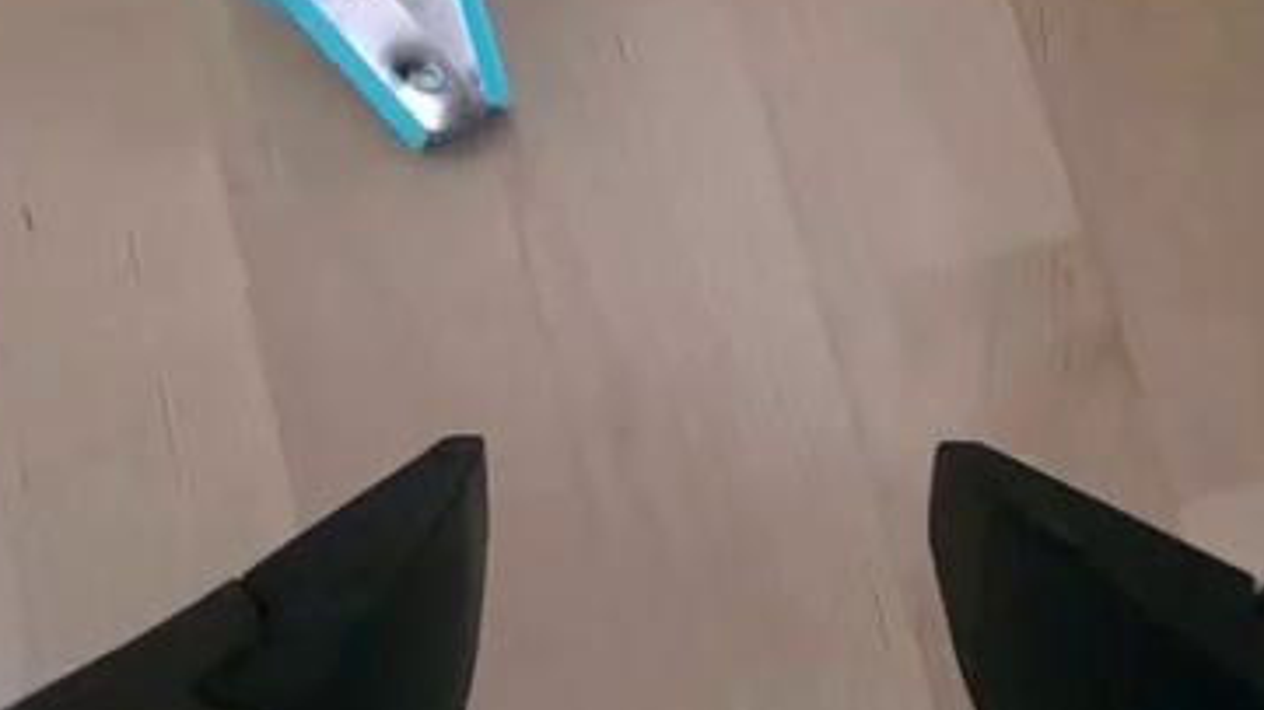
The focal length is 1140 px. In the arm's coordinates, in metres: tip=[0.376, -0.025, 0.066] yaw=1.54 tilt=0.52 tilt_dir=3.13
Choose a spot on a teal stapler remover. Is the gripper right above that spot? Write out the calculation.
Teal stapler remover: pixel (404, 26)
Where the gripper would land: (686, 484)
Offset right in the picture ≈ -0.046 m
Offset up in the picture ≈ 0.074 m
Picture right, in the arm's axes = (cos(yaw), sin(yaw)) = (cos(1.54), sin(1.54)) = (0.031, 1.000)
Picture up, in the arm's axes = (-sin(yaw), cos(yaw)) = (-1.000, 0.031)
Move = offset right * picture right + offset up * picture up = -0.046 * (0.031, 1.000) + 0.074 * (-1.000, 0.031) = (-0.075, -0.044) m
Target = tip + move = (0.376, -0.025) + (-0.075, -0.044) = (0.301, -0.069) m
Distance to move = sqrt((-0.075)^2 + (-0.044)^2) = 0.087 m
Lined up (within 0.02 m)? 0.087 >= 0.02, so no
